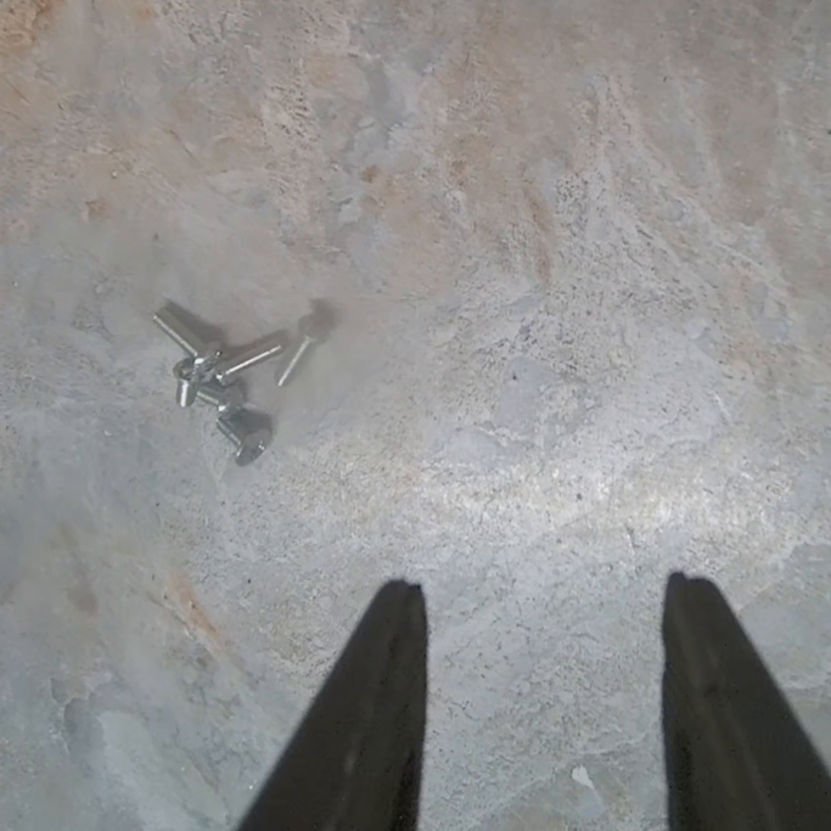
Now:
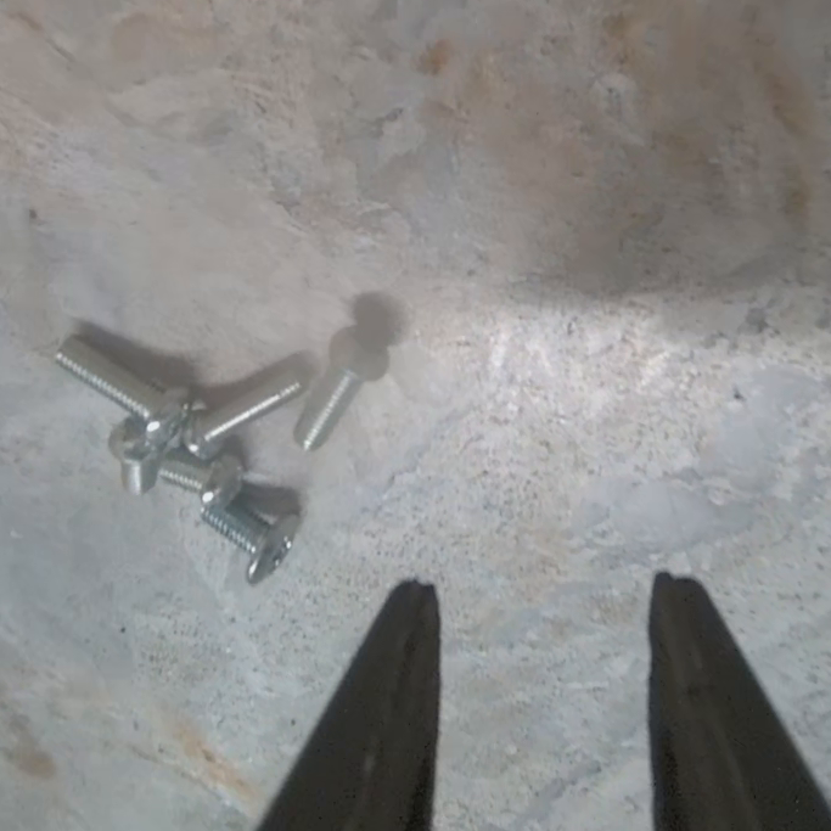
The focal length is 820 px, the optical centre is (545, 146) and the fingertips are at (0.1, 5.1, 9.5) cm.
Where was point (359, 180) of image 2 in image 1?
[326, 234]
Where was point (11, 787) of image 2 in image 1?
[66, 620]
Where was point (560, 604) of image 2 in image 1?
[413, 507]
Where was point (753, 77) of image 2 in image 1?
[523, 198]
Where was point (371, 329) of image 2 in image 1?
[322, 318]
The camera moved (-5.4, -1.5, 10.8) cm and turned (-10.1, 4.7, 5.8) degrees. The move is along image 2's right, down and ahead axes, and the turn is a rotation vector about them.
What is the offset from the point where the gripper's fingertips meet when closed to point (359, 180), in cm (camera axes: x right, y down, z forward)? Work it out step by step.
In image 1: (326, 234)
Lens distortion: small
Without the rotation = (326, 234) rotated by (10.1, -4.7, -5.8) degrees = (257, 115)
Disparity in x = 257 - 359 = -102 px
Pixels from centre = 257 - 545 = -288 px
Depth = (focal length * move right - pixels from centre * move ahead) / disparity = (820 * (-5.4) - (-288) * 10.8) / (-102) = (-4428 - (-3110.4)) / (-102) = -1317.6 / (-102) = 12.9 cm
Right of the camera = (x - centre x) * depth / focal length = (359 - 545) * 12.9 / 820 = -2.9 cm
Down from the camera = (y - centre y) * depth / focal length = (180 - 146) * 12.9 / 820 = 0.5 cm
From the fingertips = (right, down, depth) - fingertips = (-2.9, 0.5, 12.9) - (0.1, 5.1, 9.5) = (-3.0, -4.6, 3.4) cm
Would the fingertips close on that exact spot? no
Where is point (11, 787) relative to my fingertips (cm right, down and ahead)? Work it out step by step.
In image 1: (66, 620)
Lens distortion: small
Without the rotation = (66, 620) rotated by (10.1, -4.7, -5.8) degrees = (61, 507)
Disparity in y = 507 - 787 = -280 px
Pixels from centre = 507 - 146 = 361 px
Depth = (focal length * move down - pixels from centre * move ahead) / disparity = (820 * (-1.5) - 361 * 10.8) / (-280) = (-1230 - 3898.8) / (-280) = -5128.8 / (-280) = 18.3 cm
Right of the camera ≈ -11.9 cm
Down from the camera ≈ 13.4 cm
From the fingertips = (right, down, depth) - fingertips = (-11.9, 13.4, 18.3) - (0.1, 5.1, 9.5) = (-12.0, 8.3, 8.8) cm
Would the fingertips close on that exact spot? no
